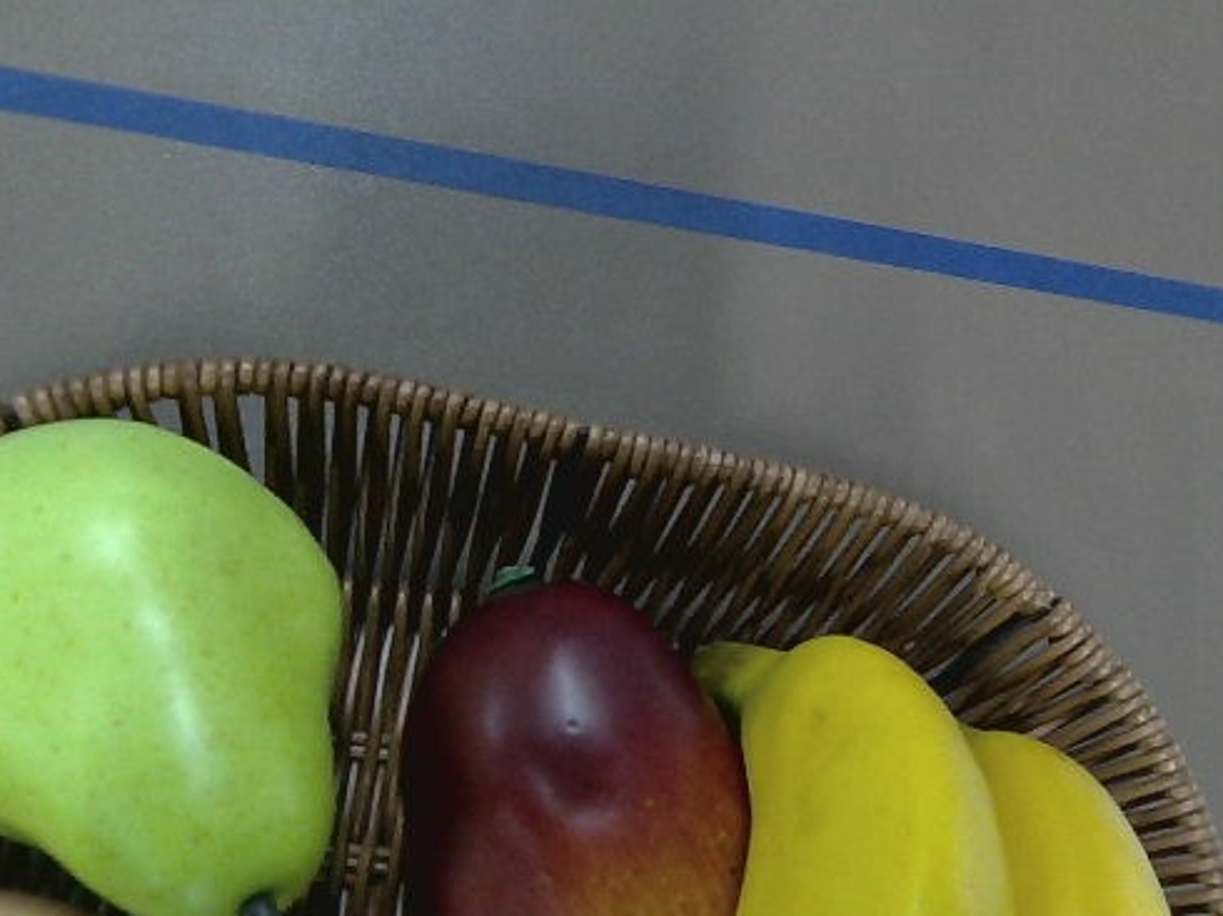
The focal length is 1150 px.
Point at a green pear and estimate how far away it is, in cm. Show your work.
Pixel: (96, 622)
Opposite edges: (22, 839), (230, 464)
Size in pixels = √((230 - 22)² + (839 - 464)²) = 429 px
Actual size ≈ 6.5 cm
Depth = focal length × actual size / size in pixels = 1150 × 6.5 / 429 = 17.4 cm
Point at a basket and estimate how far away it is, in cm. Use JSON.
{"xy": [423, 485], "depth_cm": 23.2}
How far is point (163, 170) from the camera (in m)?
0.255
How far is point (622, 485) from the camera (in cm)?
23.1
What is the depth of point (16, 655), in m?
0.167
